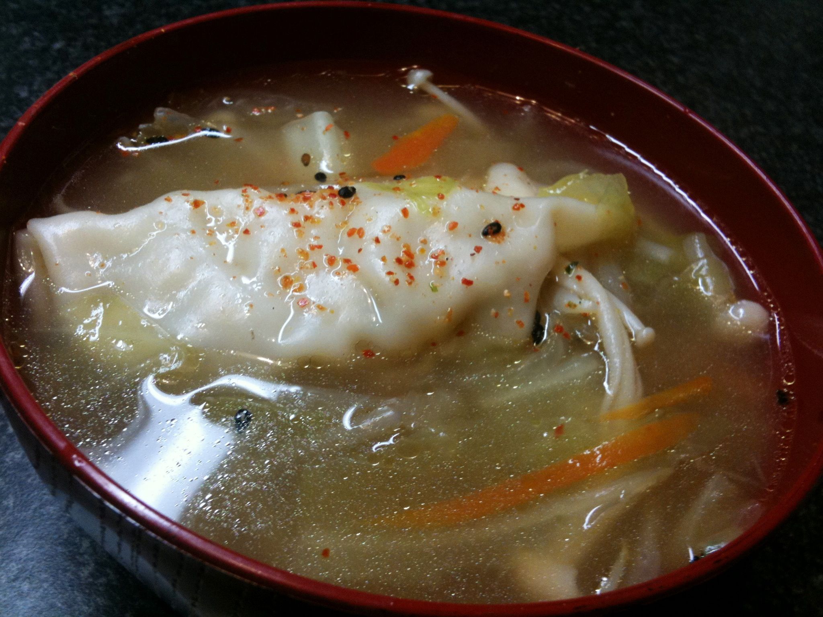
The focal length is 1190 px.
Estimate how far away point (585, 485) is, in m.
0.156
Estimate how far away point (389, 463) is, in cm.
15.5
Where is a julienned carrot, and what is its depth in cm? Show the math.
Position in the image: (552, 475)
Endpoints: (392, 525), (695, 423)
Apparent size = sqrt((695 - 392)^2 + (525 - 423)^2) = 320 px
Actual size: about 4.2 cm
Depth = focal length * actual size / apparent size = 1190 * 4.2 / 320 = 15.6 cm
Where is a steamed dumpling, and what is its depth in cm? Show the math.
Position in the image: (320, 264)
Endpoints: (44, 264), (596, 239)
Apparent size = sqrt((596 - 44)^2 + (264 - 239)^2) = 553 px
Actual size: about 7.6 cm
Depth = focal length * actual size / apparent size = 1190 * 7.6 / 553 = 16.4 cm
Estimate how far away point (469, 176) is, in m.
0.192
